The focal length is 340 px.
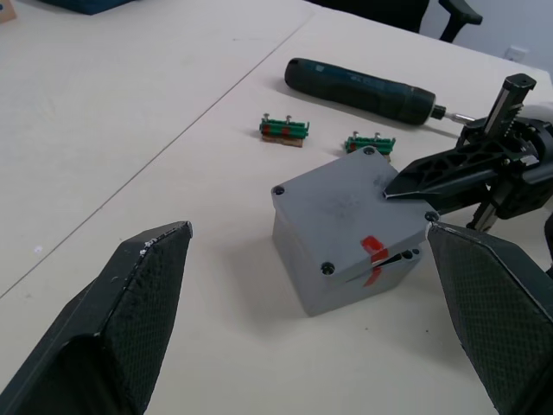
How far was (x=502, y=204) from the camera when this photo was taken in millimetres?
212

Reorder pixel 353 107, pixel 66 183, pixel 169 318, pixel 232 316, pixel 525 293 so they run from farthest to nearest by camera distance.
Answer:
pixel 353 107 > pixel 66 183 > pixel 232 316 > pixel 169 318 > pixel 525 293

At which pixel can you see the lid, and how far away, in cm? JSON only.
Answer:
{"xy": [353, 201], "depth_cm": 20.7}

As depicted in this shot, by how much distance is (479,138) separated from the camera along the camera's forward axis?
213 mm

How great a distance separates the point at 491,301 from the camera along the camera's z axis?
2.81 inches

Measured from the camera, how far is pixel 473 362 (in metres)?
0.08

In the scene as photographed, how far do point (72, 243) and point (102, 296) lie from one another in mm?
218

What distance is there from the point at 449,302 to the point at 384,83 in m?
0.34

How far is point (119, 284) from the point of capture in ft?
0.21

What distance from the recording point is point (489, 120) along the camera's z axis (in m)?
0.21

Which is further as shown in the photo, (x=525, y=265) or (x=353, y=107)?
(x=353, y=107)

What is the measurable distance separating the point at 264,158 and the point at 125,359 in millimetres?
275

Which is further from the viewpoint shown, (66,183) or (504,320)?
(66,183)

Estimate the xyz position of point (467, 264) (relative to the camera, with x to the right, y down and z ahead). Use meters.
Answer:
(0.046, 0.014, 0.081)

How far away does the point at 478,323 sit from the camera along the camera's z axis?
76mm

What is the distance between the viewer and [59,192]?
0.905 feet

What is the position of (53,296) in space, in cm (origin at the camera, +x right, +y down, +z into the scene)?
(-14.5, 5.8, 21.7)

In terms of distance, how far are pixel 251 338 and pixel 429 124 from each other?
333mm
